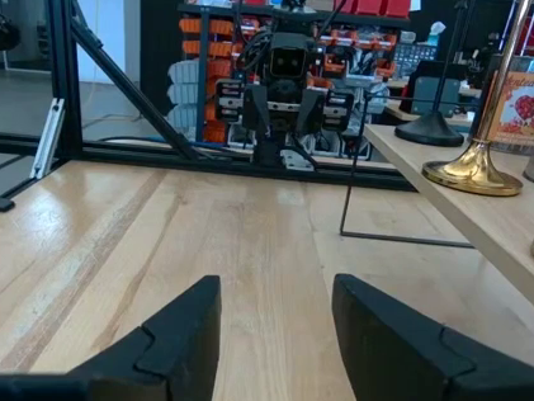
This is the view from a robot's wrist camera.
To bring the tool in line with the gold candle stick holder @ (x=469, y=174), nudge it right.
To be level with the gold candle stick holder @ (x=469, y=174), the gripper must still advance 0.182 m.
